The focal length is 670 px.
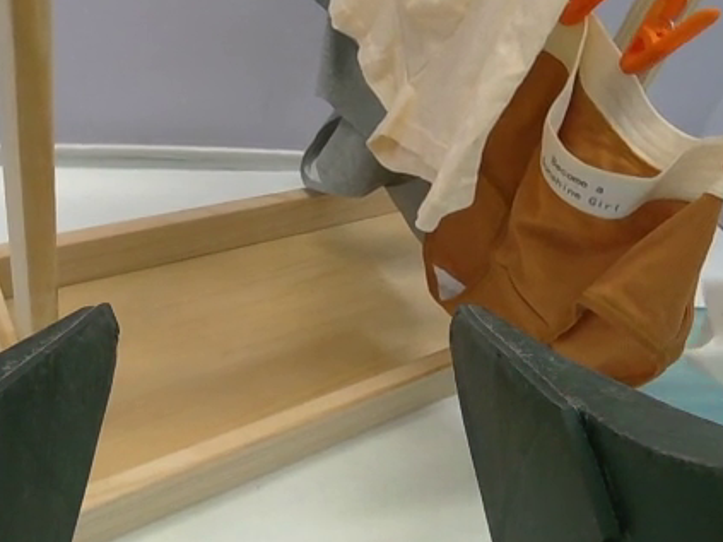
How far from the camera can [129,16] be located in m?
0.638

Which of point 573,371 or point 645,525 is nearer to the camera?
point 645,525

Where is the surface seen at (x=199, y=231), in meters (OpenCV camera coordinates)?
(-0.148, -0.036, 0.597)

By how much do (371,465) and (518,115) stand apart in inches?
10.81

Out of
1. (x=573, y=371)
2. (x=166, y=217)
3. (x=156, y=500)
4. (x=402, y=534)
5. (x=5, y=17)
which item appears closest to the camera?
(x=573, y=371)

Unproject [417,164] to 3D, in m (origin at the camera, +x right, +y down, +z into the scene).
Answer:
(0.036, -0.068, 0.433)

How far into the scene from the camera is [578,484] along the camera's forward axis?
86mm

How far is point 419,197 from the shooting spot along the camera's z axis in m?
0.575

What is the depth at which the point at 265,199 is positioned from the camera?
634 millimetres

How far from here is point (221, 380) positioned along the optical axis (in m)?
0.523

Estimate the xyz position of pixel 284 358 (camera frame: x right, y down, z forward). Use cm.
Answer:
(-6.5, 7.2, 55.7)

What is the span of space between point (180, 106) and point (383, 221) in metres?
0.260

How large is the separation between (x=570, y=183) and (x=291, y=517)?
0.934 ft

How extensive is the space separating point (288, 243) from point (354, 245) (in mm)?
71

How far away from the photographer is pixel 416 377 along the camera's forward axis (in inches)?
20.37

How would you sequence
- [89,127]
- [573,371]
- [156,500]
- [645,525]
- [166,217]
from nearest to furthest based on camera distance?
[645,525] → [573,371] → [156,500] → [166,217] → [89,127]

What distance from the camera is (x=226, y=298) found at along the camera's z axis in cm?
58.9

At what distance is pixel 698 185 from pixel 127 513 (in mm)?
376

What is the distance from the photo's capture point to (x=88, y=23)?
24.72 inches

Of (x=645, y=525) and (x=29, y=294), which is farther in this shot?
(x=29, y=294)

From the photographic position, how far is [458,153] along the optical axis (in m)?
0.302

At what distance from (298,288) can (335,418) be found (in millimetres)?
170

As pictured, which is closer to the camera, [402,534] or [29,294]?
[29,294]
